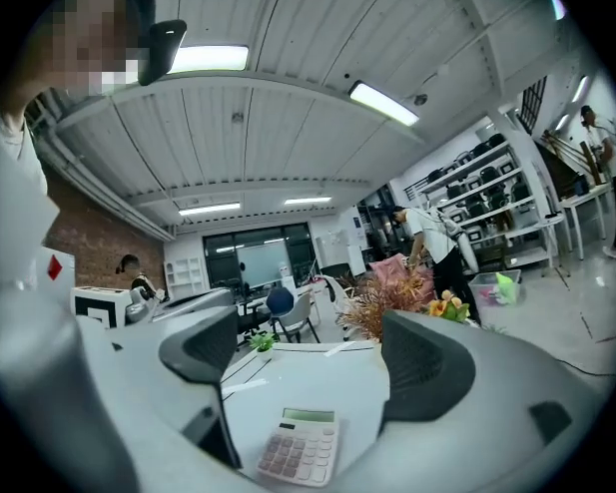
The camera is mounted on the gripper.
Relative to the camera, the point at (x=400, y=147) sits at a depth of 2.410 m.
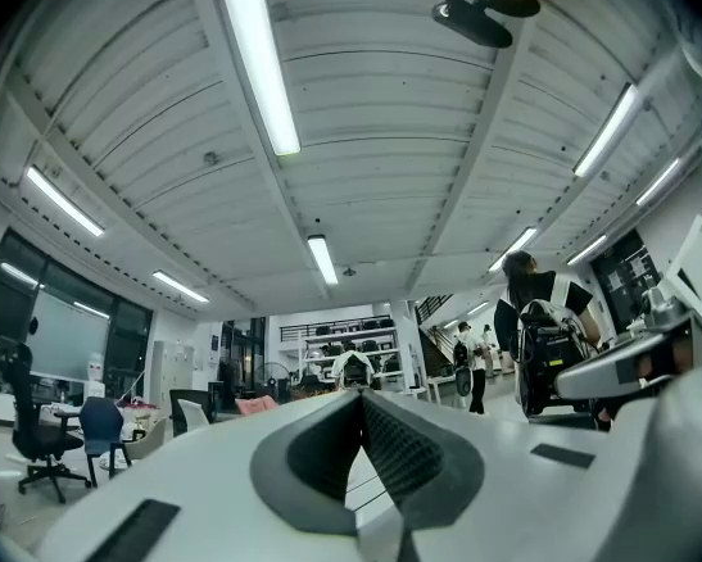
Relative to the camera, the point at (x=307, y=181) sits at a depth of 1.812 m.
